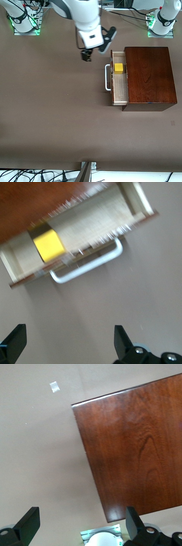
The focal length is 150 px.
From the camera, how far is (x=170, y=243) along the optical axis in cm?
48.3

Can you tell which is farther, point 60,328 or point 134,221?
point 60,328

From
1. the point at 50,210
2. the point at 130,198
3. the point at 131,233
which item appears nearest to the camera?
the point at 50,210

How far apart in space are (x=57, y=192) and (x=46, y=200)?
2.5cm

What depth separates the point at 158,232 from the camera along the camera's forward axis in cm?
48.2

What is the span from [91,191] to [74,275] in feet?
0.559

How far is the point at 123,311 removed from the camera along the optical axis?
485 millimetres

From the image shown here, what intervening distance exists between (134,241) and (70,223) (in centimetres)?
22.6

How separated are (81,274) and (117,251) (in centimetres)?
18.4

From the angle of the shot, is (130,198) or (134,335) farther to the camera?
(134,335)

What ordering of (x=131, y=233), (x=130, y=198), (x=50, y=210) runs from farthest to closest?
(x=131, y=233)
(x=130, y=198)
(x=50, y=210)

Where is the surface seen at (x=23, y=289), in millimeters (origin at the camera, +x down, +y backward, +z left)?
(57, -483, 222)

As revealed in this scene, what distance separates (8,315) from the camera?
48.4 centimetres

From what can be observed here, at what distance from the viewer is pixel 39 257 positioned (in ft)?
1.180

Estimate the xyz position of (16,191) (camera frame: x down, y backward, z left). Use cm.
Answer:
(-15.1, -26.9, 13.7)

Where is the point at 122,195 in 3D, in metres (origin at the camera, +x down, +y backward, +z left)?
(-0.182, -0.356, -0.074)

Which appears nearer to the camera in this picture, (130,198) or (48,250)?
(48,250)

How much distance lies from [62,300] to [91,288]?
10.3cm

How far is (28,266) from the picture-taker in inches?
14.14

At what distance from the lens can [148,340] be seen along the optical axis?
0.487 m

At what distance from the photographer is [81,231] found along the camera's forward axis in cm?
35.8

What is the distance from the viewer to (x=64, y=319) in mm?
485

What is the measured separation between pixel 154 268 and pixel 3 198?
0.441 m
